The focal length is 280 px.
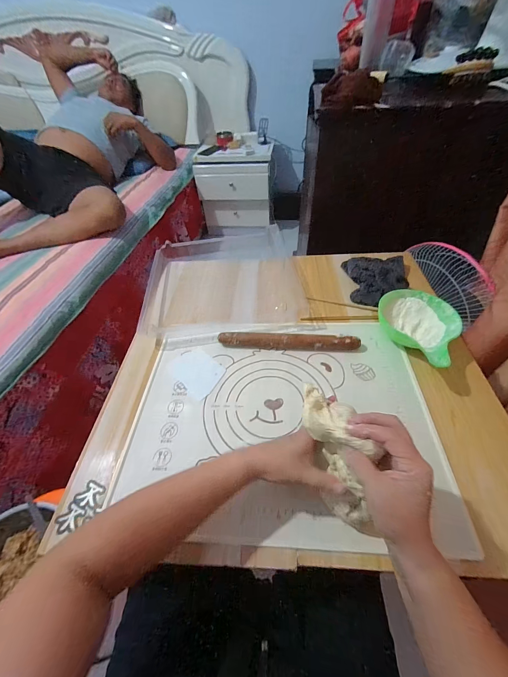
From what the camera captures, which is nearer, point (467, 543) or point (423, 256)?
point (467, 543)

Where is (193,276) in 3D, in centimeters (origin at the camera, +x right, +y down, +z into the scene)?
(-16.7, -17.2, 76.6)

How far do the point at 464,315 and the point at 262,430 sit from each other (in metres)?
0.63

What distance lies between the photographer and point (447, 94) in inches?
29.40

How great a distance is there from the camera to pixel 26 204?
121.0cm

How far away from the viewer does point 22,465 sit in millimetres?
706

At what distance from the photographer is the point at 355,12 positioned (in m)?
1.22

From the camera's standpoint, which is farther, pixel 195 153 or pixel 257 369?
pixel 195 153

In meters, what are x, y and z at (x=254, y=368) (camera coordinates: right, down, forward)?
(0.000, 0.059, 0.549)

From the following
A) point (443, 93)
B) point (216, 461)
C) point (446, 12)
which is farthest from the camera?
point (446, 12)

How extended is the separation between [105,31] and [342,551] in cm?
250.3

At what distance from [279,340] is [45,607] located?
45.4 centimetres

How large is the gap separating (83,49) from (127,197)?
0.99m

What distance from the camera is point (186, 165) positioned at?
5.184 ft

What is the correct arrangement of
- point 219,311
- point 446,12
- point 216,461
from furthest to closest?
1. point 446,12
2. point 219,311
3. point 216,461

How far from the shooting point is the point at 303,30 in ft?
4.81

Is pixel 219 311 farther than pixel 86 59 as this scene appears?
No

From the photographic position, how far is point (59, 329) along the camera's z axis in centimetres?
81.2

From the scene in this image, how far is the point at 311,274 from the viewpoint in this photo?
745 millimetres

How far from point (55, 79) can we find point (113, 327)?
5.146 feet

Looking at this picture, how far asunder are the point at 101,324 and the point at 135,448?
64.8 cm

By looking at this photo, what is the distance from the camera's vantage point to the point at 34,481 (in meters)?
0.74

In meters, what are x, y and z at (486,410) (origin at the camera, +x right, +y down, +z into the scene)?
(0.382, 0.119, 0.457)
